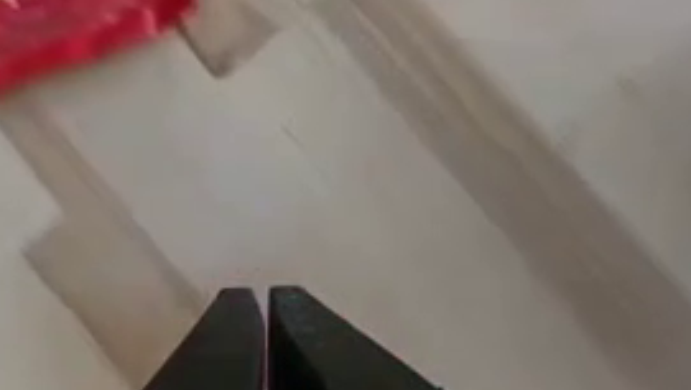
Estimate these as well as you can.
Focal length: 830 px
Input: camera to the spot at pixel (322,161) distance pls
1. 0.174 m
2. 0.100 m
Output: 1
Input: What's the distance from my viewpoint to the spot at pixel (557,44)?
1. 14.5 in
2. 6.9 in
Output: 2
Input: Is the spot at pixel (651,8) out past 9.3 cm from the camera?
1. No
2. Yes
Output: 2
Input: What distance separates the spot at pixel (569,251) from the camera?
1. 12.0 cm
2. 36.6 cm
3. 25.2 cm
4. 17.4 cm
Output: 4
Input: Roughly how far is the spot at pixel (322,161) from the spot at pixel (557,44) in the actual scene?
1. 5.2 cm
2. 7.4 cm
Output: 1
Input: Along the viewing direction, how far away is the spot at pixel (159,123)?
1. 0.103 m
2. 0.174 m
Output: 2
